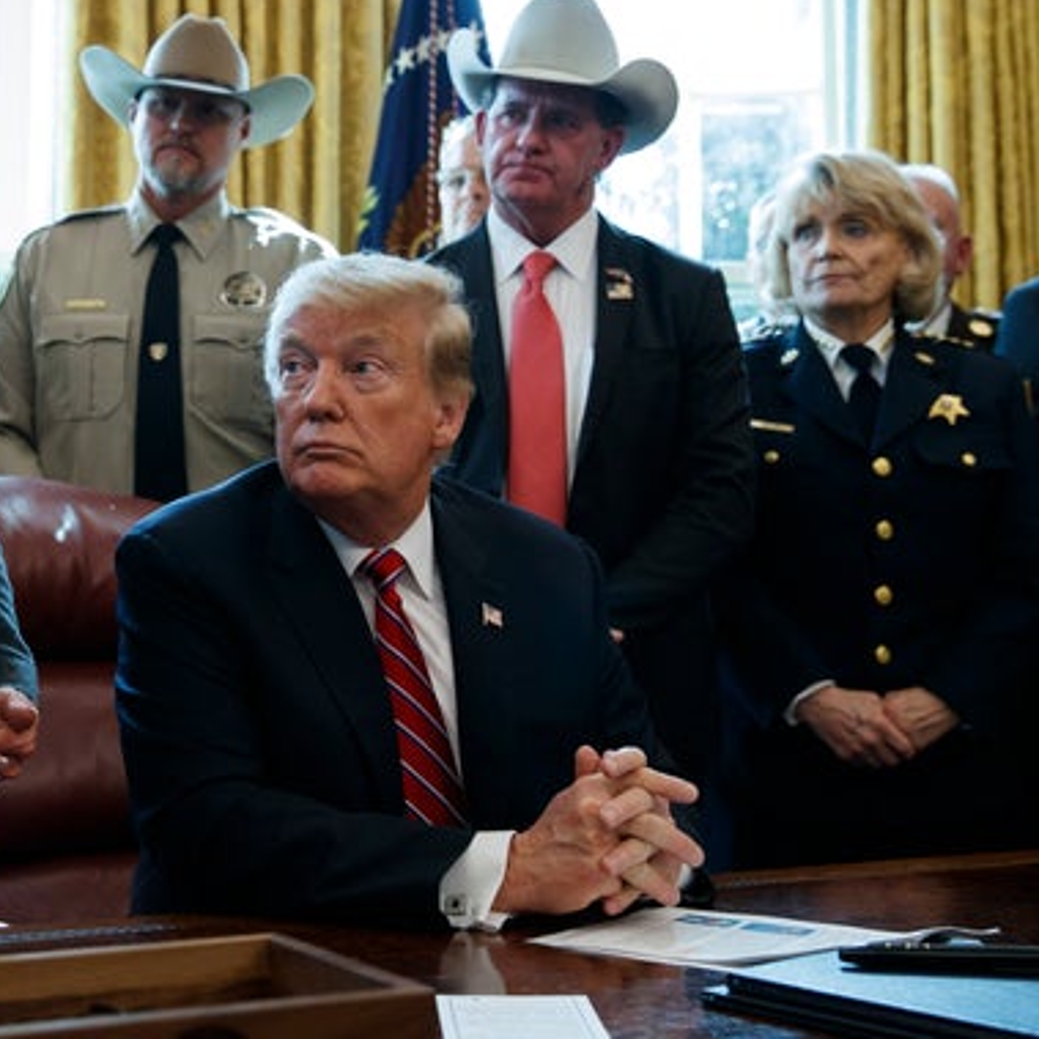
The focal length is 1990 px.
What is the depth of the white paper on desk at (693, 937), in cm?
172.9
